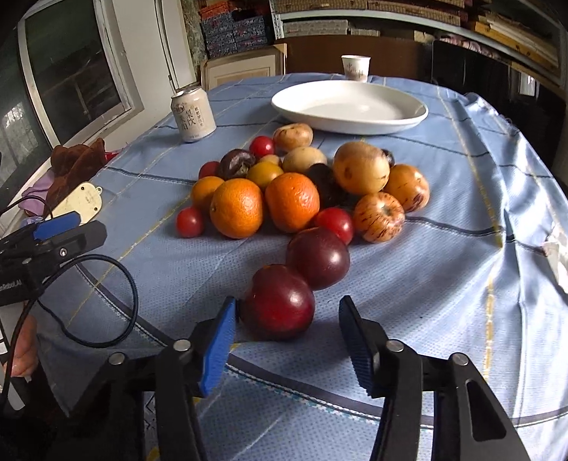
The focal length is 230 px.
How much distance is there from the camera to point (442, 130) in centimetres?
29.8

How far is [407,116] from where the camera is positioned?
316mm

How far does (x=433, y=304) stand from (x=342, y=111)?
341mm

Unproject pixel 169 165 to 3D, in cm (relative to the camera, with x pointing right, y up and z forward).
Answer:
(-17.4, 9.9, 31.4)

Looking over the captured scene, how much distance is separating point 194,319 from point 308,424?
9.3cm

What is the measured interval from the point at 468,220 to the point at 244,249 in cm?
20.3

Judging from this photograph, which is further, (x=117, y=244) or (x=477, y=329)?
(x=117, y=244)

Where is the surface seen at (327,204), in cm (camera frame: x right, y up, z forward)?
(3.7, 2.2, 19.3)

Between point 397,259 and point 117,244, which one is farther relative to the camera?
point 117,244

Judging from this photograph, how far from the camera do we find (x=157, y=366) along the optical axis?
0.196 feet

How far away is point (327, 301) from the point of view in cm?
13.9

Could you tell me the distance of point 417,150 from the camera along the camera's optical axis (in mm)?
257

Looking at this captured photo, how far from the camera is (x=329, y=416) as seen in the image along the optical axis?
84 mm

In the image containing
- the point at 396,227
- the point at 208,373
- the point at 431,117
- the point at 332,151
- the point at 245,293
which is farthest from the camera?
the point at 431,117

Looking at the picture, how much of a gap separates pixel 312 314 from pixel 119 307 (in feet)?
0.475

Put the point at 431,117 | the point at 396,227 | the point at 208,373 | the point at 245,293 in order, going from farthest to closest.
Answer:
the point at 431,117 → the point at 396,227 → the point at 245,293 → the point at 208,373

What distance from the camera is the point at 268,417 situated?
0.277 feet

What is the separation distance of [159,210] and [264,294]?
0.189 metres

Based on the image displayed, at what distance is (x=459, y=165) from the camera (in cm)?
22.7

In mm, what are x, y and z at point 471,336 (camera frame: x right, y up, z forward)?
(120, -67, 101)

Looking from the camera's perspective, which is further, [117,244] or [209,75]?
[209,75]

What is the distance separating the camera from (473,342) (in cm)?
9.9

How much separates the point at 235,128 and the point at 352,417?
1.340ft
